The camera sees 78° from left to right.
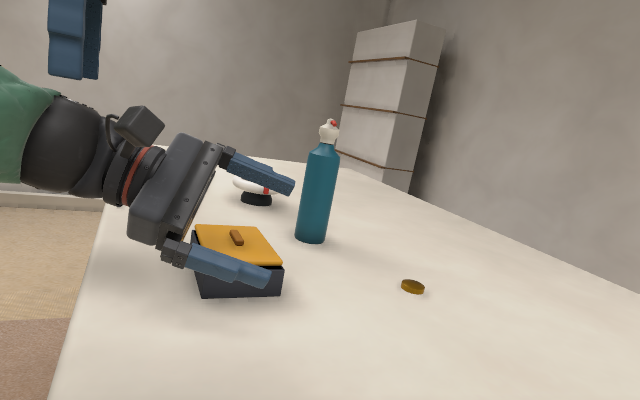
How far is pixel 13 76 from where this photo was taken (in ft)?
0.979

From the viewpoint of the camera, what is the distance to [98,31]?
386mm

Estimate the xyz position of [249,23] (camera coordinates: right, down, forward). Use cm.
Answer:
(-55.6, -139.3, 310.6)

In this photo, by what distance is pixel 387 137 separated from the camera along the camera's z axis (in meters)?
2.715

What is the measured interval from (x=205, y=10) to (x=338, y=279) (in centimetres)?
296.0

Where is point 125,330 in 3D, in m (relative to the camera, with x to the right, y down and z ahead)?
(-0.190, 0.127, 0.384)

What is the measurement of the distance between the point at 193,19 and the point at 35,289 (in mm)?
2126

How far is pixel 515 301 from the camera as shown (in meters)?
0.640

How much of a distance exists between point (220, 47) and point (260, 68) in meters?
0.348

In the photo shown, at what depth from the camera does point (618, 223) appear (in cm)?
174.9

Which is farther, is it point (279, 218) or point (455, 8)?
point (455, 8)

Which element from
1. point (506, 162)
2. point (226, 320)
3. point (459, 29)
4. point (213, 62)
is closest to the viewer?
point (226, 320)

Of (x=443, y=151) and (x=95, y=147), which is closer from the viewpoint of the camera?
(x=95, y=147)

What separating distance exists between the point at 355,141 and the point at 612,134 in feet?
5.551

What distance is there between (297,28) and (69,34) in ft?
10.695

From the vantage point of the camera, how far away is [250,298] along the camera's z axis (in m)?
0.490

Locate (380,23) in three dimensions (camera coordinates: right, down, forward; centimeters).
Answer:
(54.4, -158.8, 354.2)

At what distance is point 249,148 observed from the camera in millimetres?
3377

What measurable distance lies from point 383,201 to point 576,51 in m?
1.500

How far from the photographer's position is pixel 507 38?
235.8cm

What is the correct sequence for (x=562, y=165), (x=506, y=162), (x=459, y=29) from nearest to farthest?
(x=562, y=165) < (x=506, y=162) < (x=459, y=29)

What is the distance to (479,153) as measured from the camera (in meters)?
2.486

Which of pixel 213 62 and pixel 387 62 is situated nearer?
pixel 387 62
